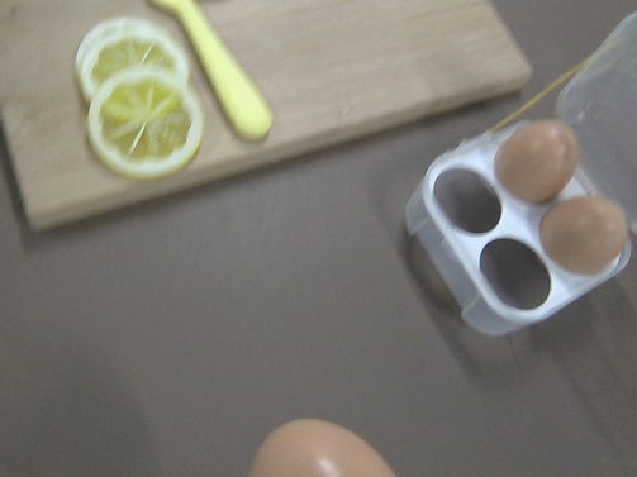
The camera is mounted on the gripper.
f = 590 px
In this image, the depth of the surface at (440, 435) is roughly 0.310 m.
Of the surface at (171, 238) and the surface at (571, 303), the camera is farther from the surface at (571, 303).
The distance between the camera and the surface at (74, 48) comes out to 0.331 m.
